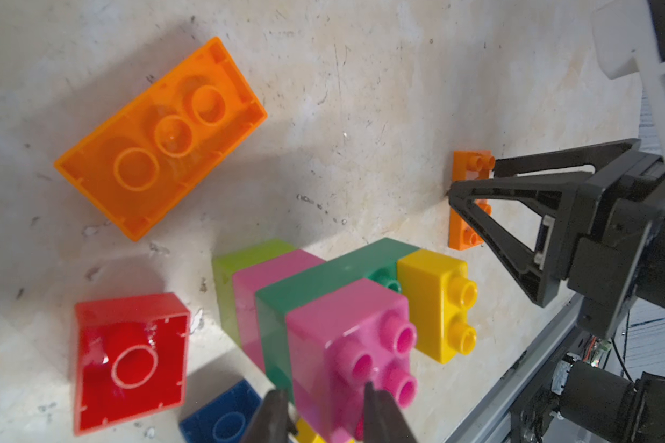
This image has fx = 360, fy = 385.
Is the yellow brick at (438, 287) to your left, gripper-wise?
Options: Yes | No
No

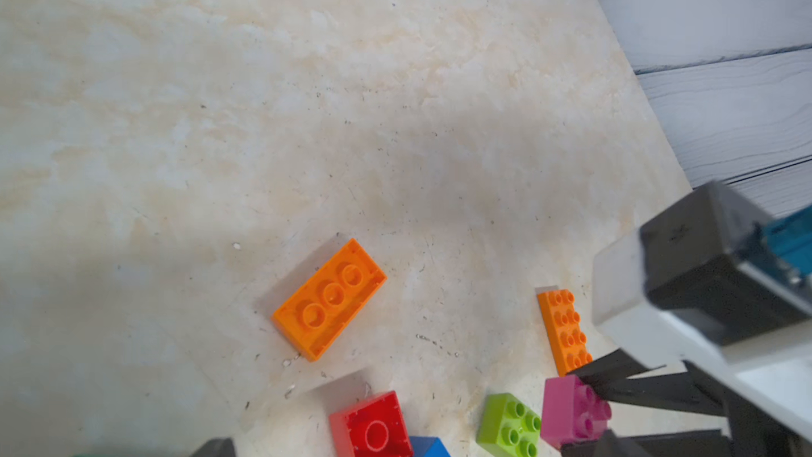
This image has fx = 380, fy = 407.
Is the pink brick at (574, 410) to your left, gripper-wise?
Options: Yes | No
No

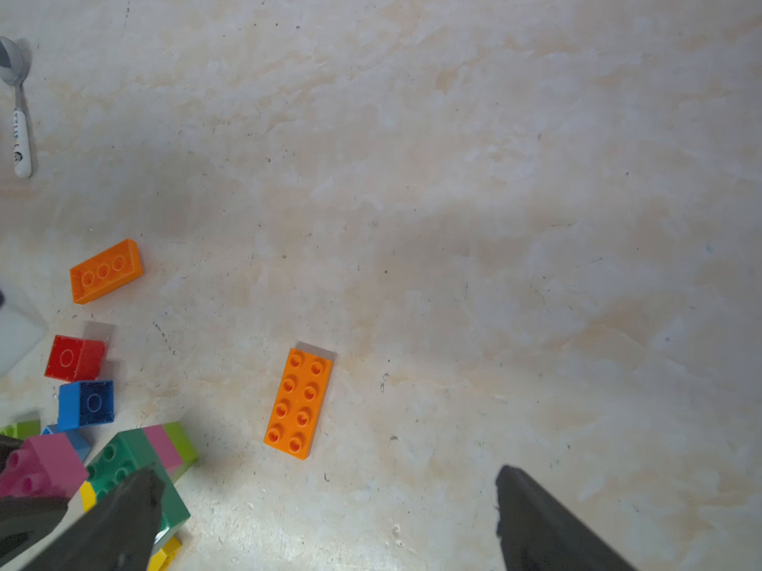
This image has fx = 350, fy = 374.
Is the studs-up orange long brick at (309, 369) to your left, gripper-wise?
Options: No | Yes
Yes

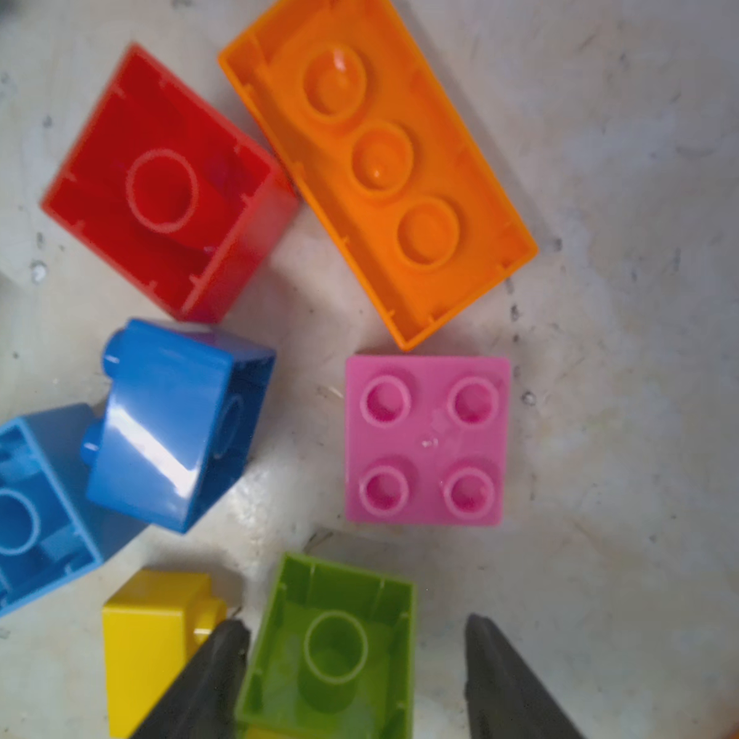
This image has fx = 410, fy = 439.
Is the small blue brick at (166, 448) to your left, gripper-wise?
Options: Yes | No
Yes

